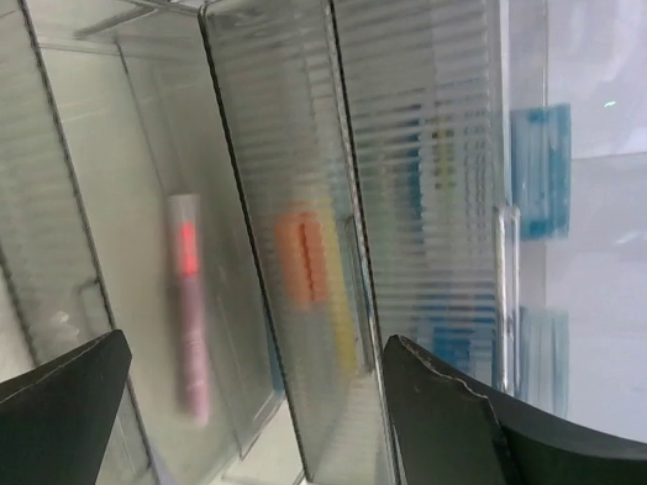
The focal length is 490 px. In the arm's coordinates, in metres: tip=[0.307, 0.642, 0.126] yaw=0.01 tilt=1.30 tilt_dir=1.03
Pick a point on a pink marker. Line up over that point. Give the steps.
Pink marker: at (189, 310)
Spot straight below the gripper: (56, 340)
Gap right in the image ~ 0.081 m
Gap up in the image ~ 0.015 m
Image right, in the arm's axes = (cos(yaw), sin(yaw)) = (cos(0.01), sin(0.01)) = (1.000, 0.010)
Image up, in the arm's axes = (-sin(yaw), cos(yaw)) = (-0.010, 1.000)
Move = gap right * image right + gap up * image up = 0.081 * (1.000, 0.010) + 0.015 * (-0.010, 1.000) = (0.081, 0.016) m
Goal = tip + move = (0.307, 0.642) + (0.081, 0.016) = (0.388, 0.658) m
Length of the move = sqrt(0.081**2 + 0.016**2) = 0.083 m
Lined up before the move (within 0.02 m)? 0.083 >= 0.02, so no
